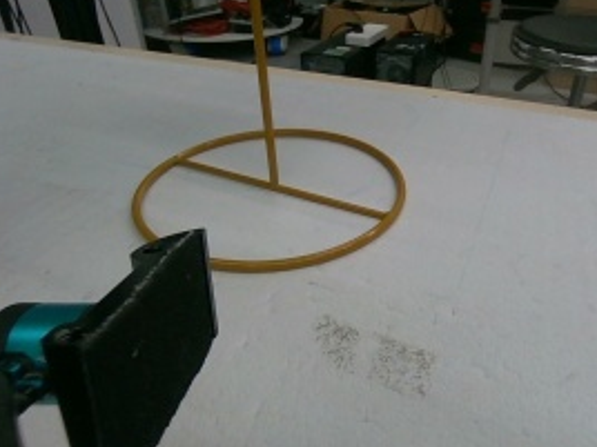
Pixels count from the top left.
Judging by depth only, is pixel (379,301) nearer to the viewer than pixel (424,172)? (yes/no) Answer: yes
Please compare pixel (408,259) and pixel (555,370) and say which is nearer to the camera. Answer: pixel (555,370)
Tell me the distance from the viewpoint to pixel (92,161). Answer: 0.349 meters
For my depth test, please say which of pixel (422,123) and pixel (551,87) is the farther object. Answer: pixel (551,87)
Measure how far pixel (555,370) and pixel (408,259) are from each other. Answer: 0.086 meters
